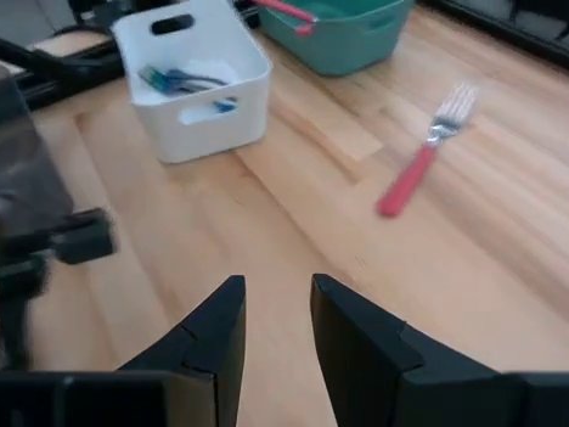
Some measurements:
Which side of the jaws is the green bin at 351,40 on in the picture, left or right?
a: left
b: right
b
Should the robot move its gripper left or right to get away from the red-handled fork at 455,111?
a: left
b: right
a
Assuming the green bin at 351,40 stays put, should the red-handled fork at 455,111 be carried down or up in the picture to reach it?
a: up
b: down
a
